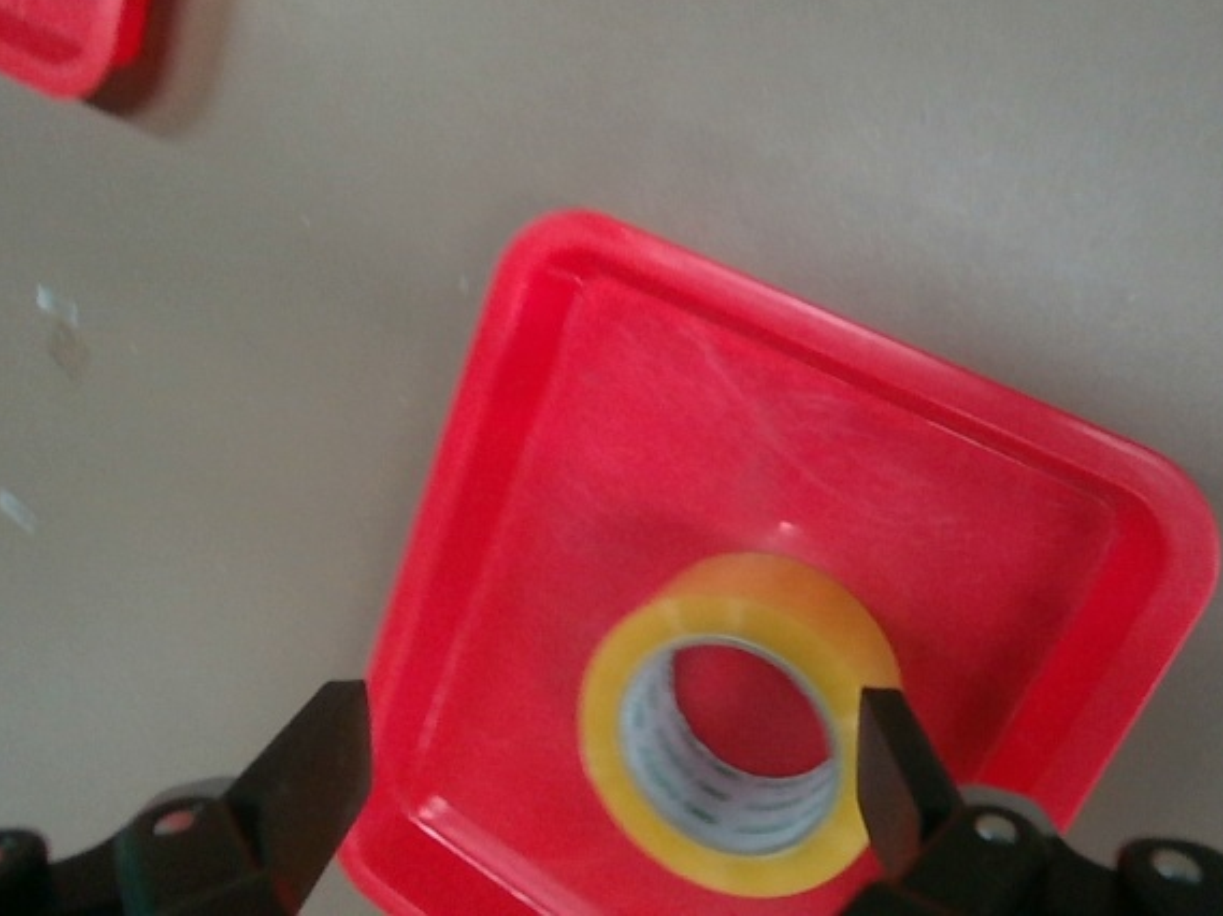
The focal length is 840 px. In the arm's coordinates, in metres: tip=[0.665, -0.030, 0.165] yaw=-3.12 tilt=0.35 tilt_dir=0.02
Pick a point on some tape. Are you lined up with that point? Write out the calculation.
Tape: pixel (749, 835)
Spot straight below the gripper: (795, 509)
Gap right in the picture ~ -0.009 m
Gap up in the picture ~ -0.114 m
Picture right, in the arm's axes = (cos(yaw), sin(yaw)) = (cos(-3.12), sin(-3.12)) = (-1.000, -0.022)
Picture up, in the arm's axes = (-sin(yaw), cos(yaw)) = (0.022, -1.000)
Move = gap right * picture right + gap up * picture up = -0.009 * (-1.000, -0.022) + (-0.114) * (0.022, -1.000) = (0.006, 0.114) m
New position = tip + move = (0.665, -0.030) + (0.006, 0.114) = (0.671, 0.084) m
Distance to move = sqrt(0.006**2 + 0.114**2) = 0.114 m
Lined up (within 0.02 m)? 0.114 >= 0.02, so no
